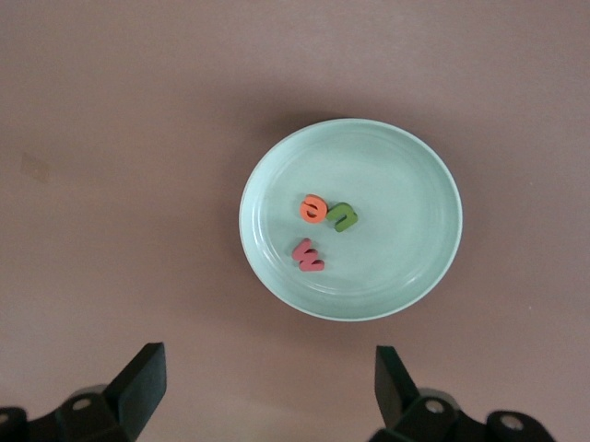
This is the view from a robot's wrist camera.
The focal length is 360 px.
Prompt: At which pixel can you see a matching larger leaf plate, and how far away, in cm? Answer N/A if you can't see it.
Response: N/A

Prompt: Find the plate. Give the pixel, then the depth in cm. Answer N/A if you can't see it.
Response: (406, 212), 33.0 cm

